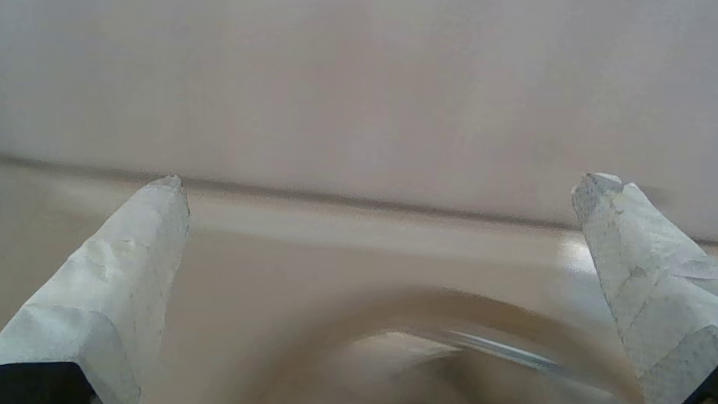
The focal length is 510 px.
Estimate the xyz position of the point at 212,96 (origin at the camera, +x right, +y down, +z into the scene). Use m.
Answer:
(-0.103, -0.074, 0.355)

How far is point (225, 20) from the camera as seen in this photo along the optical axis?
1.054 ft

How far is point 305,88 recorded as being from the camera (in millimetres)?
349

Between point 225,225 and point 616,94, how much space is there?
0.29 metres

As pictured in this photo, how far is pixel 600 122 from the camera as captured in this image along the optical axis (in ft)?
1.18

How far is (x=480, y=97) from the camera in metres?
0.35

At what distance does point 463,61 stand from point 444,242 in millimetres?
142

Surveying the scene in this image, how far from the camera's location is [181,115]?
0.36 meters

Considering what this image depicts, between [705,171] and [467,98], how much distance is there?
0.627 feet

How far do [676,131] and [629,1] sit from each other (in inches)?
4.24

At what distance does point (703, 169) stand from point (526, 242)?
13.5 centimetres

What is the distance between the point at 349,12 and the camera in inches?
12.42

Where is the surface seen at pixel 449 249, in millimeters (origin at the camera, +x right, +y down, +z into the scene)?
(72, 38, 406)

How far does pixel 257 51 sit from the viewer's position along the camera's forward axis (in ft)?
1.09

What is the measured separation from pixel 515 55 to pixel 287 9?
14.6 centimetres

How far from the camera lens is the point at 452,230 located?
403 millimetres

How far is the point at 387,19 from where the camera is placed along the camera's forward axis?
31.7cm

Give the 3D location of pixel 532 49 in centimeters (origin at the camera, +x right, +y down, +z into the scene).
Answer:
(10.9, -9.6, 32.7)
